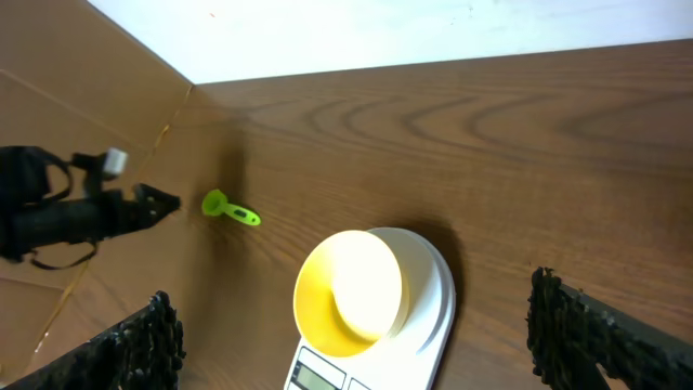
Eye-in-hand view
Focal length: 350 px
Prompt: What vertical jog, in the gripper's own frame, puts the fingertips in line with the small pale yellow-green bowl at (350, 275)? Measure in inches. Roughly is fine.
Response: Down: 6 inches

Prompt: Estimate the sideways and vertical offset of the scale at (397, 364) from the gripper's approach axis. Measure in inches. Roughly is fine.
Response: Right: 2 inches, down: 8 inches

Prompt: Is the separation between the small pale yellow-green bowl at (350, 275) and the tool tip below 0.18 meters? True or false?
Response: False

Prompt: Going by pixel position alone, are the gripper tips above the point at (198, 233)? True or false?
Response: False

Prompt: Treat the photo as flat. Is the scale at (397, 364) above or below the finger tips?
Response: Below

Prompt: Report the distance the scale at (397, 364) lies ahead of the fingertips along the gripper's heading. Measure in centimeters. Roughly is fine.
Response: 16 centimeters

